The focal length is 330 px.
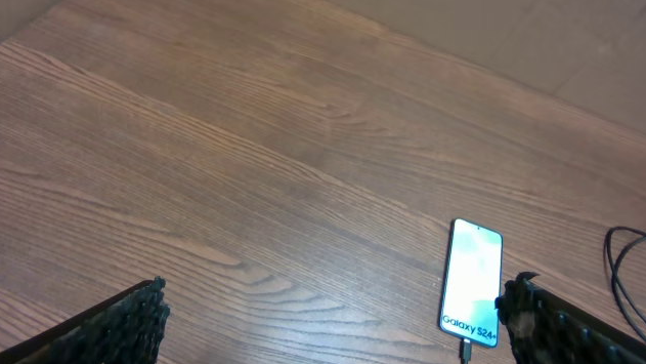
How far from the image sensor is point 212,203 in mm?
429

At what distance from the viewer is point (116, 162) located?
0.430 meters

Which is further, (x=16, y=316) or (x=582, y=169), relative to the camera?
(x=582, y=169)

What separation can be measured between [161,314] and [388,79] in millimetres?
573

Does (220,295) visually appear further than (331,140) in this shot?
No

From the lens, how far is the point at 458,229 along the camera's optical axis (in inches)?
18.50

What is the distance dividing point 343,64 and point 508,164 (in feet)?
1.086

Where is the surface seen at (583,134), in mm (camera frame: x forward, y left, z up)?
(625, -496, 90)

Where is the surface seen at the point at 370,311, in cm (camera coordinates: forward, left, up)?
(40.1, -5.7, -15.6)

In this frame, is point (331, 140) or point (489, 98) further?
point (489, 98)

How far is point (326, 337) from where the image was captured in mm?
379

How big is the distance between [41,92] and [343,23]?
0.507 meters

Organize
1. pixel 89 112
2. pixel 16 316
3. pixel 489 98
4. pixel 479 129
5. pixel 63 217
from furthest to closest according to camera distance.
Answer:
pixel 489 98
pixel 479 129
pixel 89 112
pixel 63 217
pixel 16 316

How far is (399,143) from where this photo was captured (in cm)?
53.2

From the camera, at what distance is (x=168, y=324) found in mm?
356

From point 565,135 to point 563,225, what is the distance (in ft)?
0.650

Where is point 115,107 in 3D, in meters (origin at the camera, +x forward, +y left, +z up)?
(0.468, 0.294, 0.106)

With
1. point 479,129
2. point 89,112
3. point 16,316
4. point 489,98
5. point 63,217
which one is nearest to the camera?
point 16,316

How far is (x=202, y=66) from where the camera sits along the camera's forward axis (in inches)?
20.98

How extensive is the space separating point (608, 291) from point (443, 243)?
0.256 m

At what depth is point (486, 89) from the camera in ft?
2.082

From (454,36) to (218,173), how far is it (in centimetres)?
51.6

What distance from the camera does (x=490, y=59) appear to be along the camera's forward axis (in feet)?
2.137
